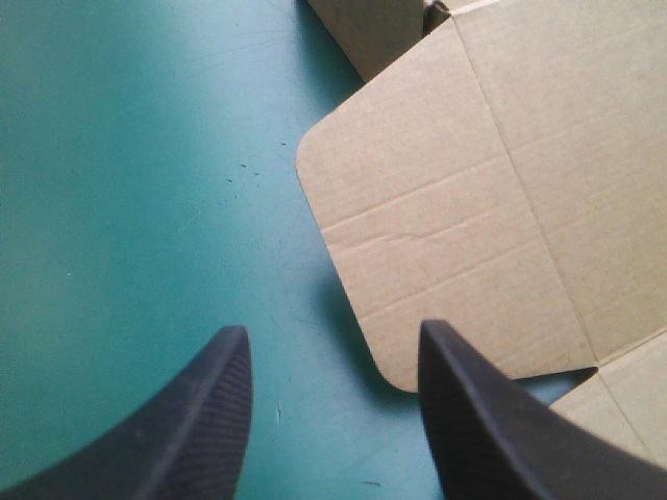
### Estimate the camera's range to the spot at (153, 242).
The spot at (153, 242) sits 29.0cm from the camera.

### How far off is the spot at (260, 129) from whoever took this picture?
The spot at (260, 129) appears at a camera distance of 33.3cm.

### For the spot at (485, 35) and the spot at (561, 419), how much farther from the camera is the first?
Measured from the camera, the spot at (485, 35) sits behind the spot at (561, 419) by 15.2cm.

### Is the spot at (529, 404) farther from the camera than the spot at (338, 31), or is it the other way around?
When the spot at (529, 404) and the spot at (338, 31) are compared by camera distance, the farther is the spot at (338, 31).

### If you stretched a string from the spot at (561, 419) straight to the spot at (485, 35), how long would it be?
Between the spot at (561, 419) and the spot at (485, 35), the distance is 19.2cm.

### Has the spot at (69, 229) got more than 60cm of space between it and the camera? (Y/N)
N

